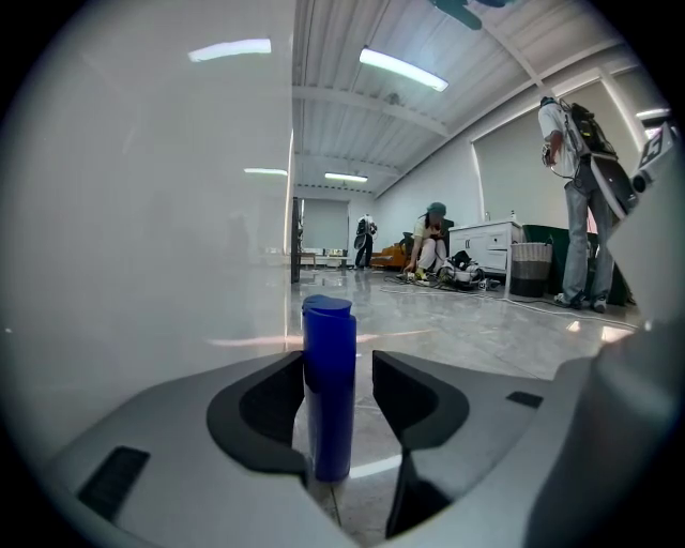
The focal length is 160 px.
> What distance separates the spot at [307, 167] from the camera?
3.993 m.
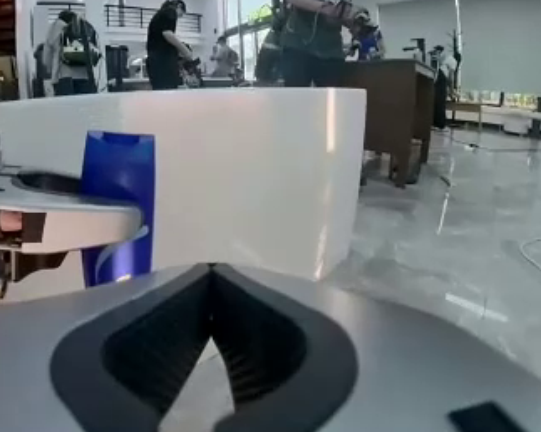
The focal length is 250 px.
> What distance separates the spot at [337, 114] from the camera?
0.601 m.
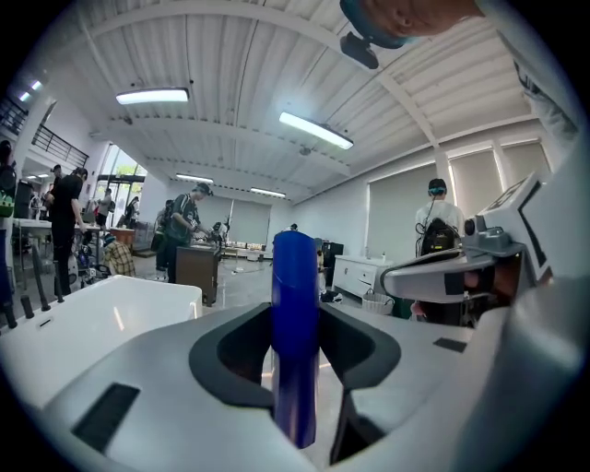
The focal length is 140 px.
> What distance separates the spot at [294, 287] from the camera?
0.073 m.
